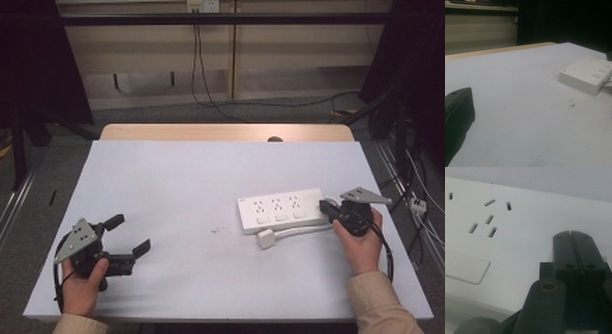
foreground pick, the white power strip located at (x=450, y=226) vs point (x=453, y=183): white power strip located at (x=450, y=226)
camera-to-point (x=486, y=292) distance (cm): 11.2
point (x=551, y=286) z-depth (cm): 7.3
